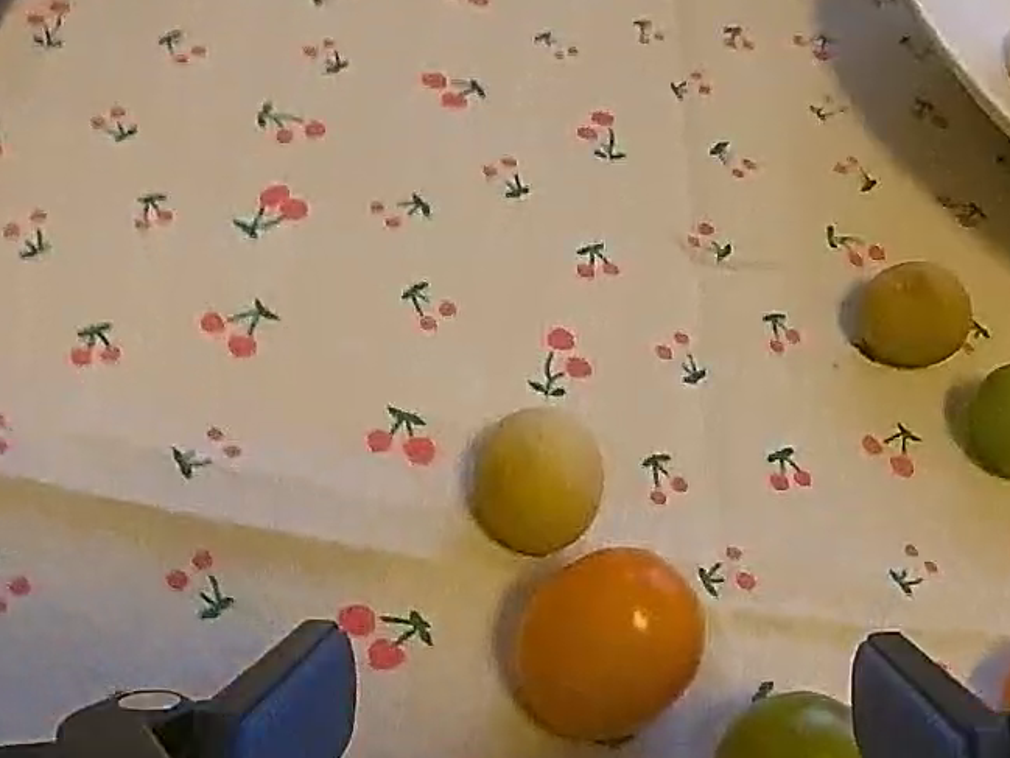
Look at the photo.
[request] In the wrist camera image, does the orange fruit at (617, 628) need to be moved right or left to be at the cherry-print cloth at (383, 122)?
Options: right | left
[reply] left
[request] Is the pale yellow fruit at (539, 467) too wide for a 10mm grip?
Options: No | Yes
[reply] Yes
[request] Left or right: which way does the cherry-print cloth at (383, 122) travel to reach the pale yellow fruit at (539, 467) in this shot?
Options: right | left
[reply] right
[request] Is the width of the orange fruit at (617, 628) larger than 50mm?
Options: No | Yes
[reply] No
